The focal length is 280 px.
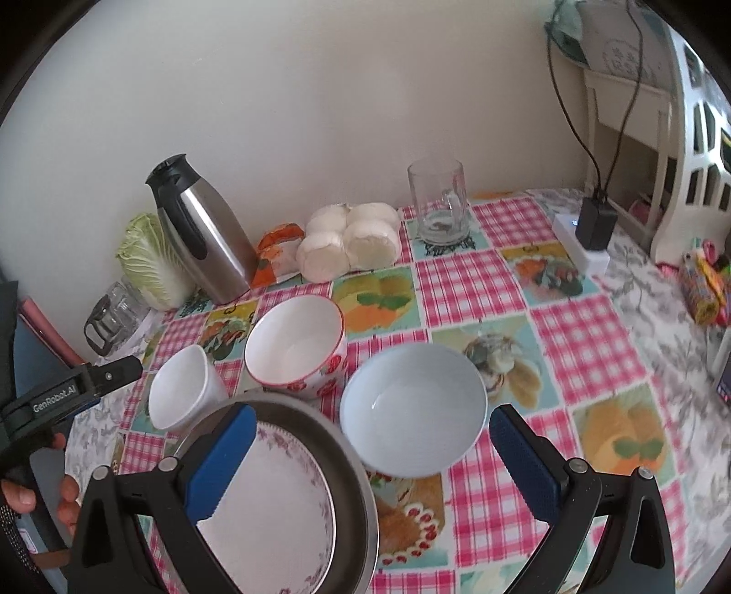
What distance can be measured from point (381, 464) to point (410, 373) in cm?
8.7

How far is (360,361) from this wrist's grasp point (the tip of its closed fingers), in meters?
0.180

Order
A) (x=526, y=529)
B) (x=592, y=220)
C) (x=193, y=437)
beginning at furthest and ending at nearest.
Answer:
(x=592, y=220) → (x=193, y=437) → (x=526, y=529)

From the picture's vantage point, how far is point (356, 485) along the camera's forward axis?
167 mm

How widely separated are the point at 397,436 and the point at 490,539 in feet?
0.409

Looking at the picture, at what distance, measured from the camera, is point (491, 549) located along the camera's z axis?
154mm

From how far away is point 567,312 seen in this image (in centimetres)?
27.2

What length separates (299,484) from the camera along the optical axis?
0.652 ft

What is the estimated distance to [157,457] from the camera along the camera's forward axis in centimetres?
27.9

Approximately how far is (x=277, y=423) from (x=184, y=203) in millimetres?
345

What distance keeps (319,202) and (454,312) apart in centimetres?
37.5

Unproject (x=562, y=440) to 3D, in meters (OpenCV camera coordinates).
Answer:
(0.173, 0.106, 0.193)

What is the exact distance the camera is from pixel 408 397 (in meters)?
0.239

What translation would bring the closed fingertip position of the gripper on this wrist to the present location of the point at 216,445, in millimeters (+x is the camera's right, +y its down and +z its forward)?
(-52, 4, -53)

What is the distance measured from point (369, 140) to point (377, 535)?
1.823 ft

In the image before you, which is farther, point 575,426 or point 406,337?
point 406,337

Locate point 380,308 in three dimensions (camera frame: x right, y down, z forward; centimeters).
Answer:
(1.2, -1.7, 34.8)

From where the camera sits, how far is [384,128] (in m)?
0.422

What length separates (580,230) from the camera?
0.288 metres

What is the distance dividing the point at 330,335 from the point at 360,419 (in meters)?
0.105

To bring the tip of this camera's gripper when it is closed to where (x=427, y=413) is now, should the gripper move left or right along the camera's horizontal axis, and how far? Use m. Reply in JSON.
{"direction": "right", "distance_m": 0.047}

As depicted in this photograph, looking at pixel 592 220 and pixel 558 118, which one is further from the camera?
pixel 558 118

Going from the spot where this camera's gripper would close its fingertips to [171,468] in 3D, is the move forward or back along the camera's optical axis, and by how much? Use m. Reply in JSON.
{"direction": "back", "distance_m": 0.069}

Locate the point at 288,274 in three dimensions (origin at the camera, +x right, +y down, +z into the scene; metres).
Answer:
(-0.128, -0.075, 0.424)

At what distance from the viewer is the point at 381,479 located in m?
0.221

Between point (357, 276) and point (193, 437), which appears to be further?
point (357, 276)

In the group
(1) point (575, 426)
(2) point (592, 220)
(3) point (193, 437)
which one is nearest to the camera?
(1) point (575, 426)
